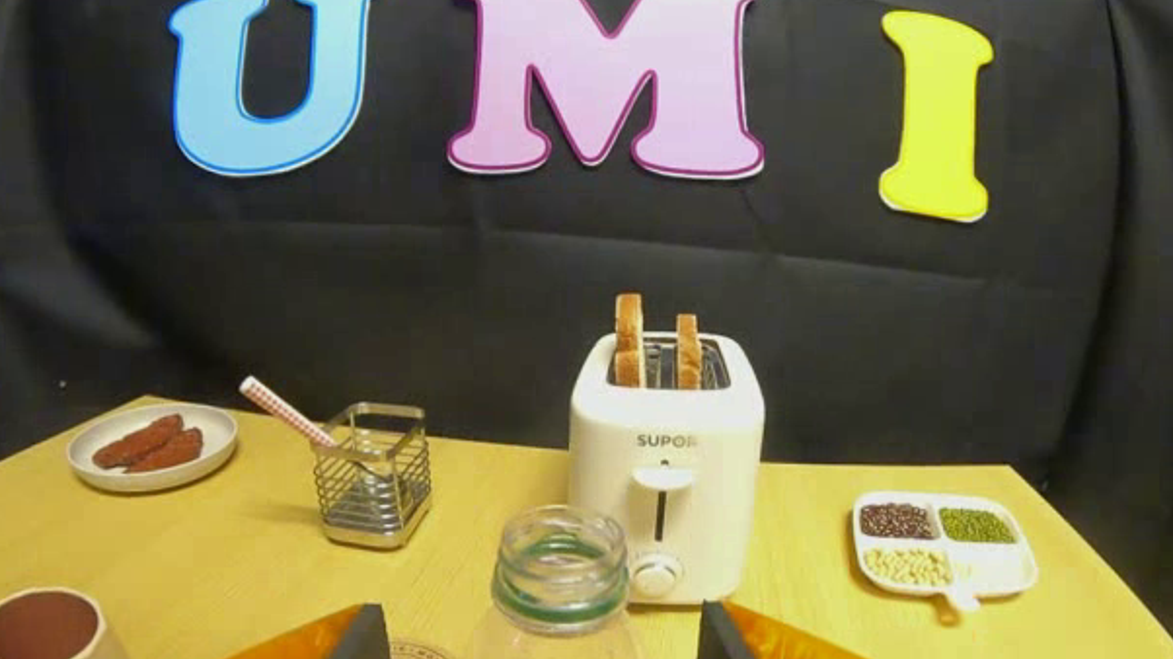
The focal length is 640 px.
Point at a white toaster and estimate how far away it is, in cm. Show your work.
Position in the image: (661, 443)
Endpoints: (572, 466), (757, 471)
Apparent span = √((757 − 572)² + (471 − 466)²) = 185 px
True span ≈ 11.1 cm
Distance = focal length × true span ÷ apparent span = 640 × 11.1 ÷ 185 = 38.4 cm
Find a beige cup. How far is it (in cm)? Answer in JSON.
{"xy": [45, 622], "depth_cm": 22.0}
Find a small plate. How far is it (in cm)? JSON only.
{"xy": [201, 418], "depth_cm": 68.1}
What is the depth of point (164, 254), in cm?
75.8
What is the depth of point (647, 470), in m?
0.358
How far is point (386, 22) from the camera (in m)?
0.635
